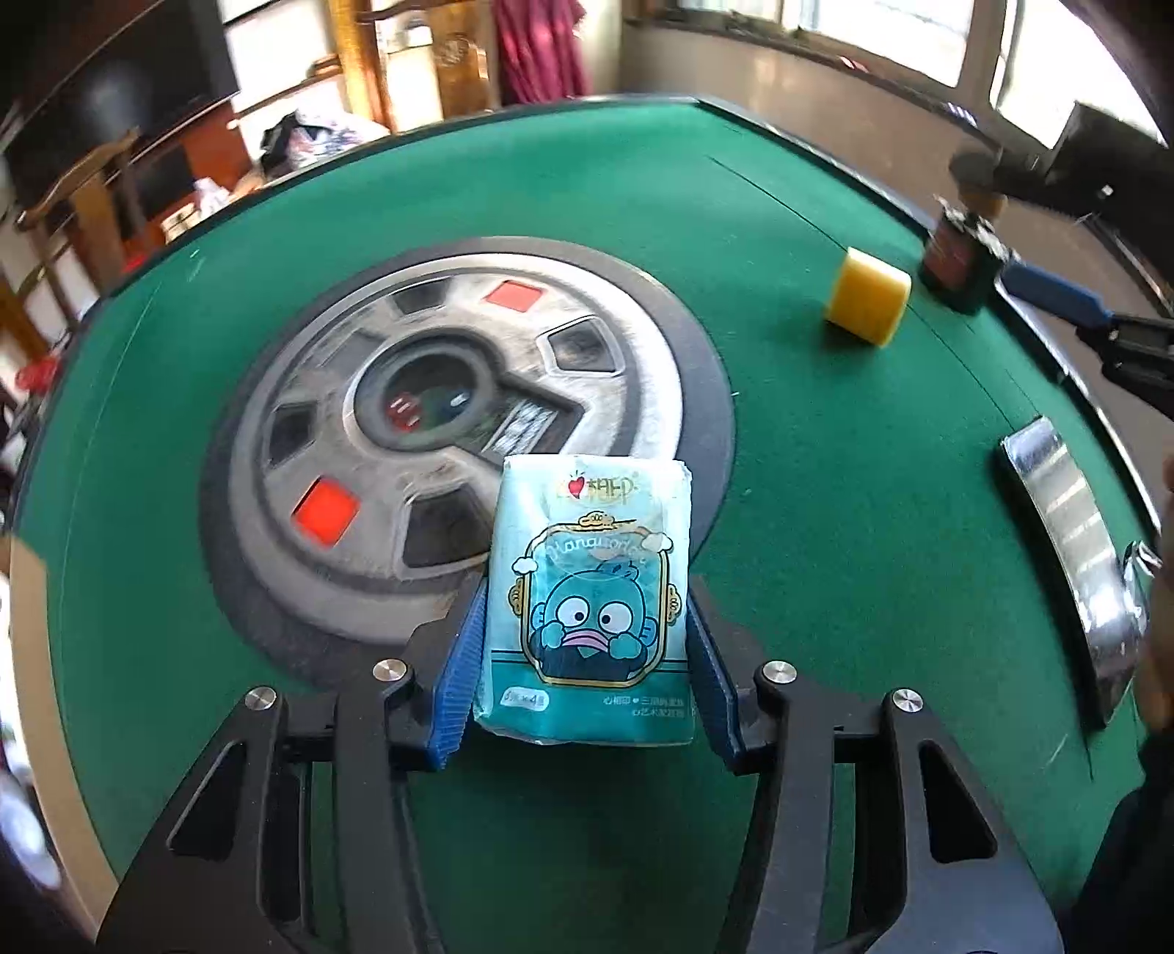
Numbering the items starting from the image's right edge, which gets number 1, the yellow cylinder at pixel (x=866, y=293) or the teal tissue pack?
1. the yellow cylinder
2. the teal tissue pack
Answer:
1
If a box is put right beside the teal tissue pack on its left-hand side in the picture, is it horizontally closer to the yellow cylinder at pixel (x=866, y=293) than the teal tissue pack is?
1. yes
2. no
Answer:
2
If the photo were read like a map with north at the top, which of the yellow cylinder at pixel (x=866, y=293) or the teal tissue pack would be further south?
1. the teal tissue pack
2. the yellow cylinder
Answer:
1
